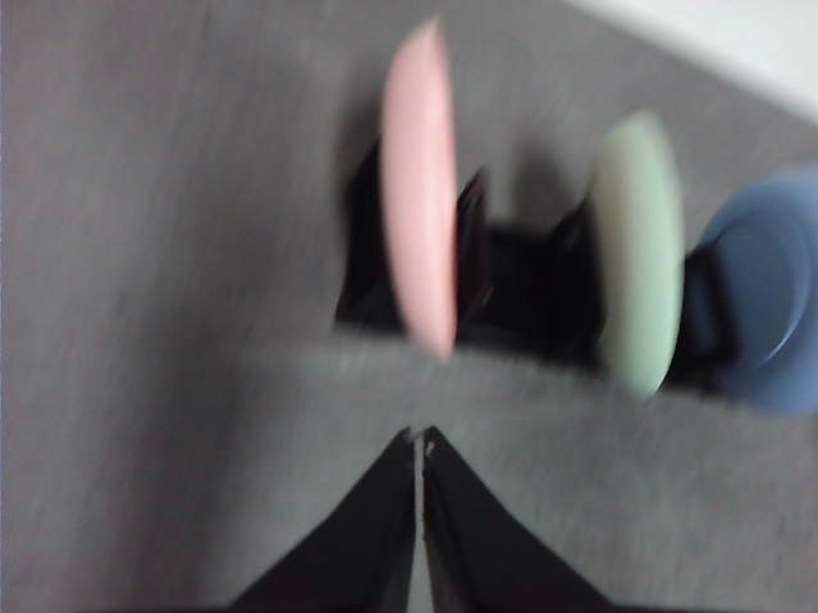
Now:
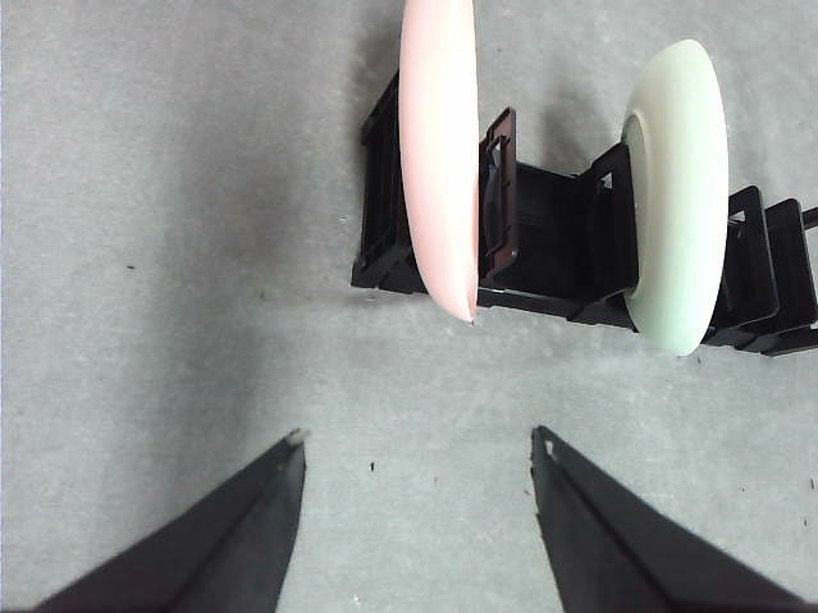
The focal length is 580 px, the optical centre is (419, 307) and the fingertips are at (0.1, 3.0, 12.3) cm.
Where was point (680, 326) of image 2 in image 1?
[644, 365]
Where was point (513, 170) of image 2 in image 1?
[488, 223]
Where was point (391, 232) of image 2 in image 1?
[373, 275]
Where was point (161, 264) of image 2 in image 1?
[153, 302]
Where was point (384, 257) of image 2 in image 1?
[367, 298]
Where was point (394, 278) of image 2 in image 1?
[377, 316]
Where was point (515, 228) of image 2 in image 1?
[489, 272]
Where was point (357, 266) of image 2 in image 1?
[341, 306]
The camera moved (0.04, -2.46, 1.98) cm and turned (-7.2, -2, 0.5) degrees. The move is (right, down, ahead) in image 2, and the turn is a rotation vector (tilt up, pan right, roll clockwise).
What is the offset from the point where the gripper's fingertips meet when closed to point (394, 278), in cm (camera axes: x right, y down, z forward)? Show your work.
Match in image 1: (377, 316)
Lens distortion: small
Corrected for the turn = (377, 316) rotated by (7.2, 2, -0.5) degrees = (397, 243)
Shift in y = 243 − 278 = -35 px
Pixels from centre = 243 − 307 = -64 px
Depth = (focal length × move down − pixels from centre × move ahead) / shift = (580 × (-2.46) − (-64) × 1.98) / (-35) = (-1426.8 − (-126.72)) / (-35) = -1300.08 / (-35) = 37.1 cm
Right of the camera = (x − centre x) × depth / focal length = (394 − 419) × 37.1 / 580 = -1.6 cm
Down from the camera = (y − centre y) × depth / focal length = (278 − 307) × 37.1 / 580 = -1.9 cm
Offset = (right, down, depth) − fingertips = (-1.6, -1.9, 37.1) − (0.1, 3.0, 12.3) = (-1.7, -4.9, 24.8) cm
Between the fingers? no
